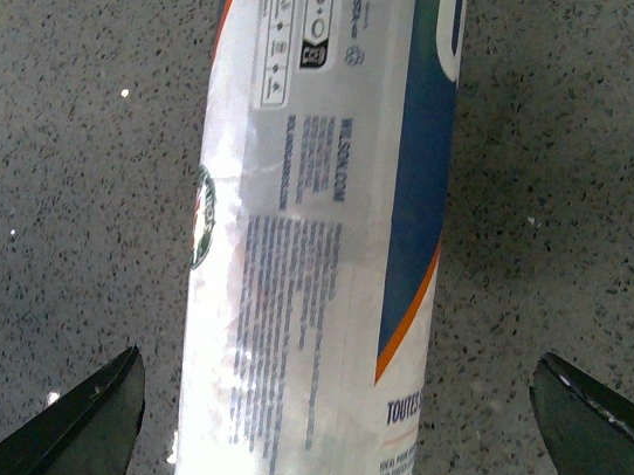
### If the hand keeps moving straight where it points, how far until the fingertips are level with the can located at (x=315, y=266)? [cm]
2

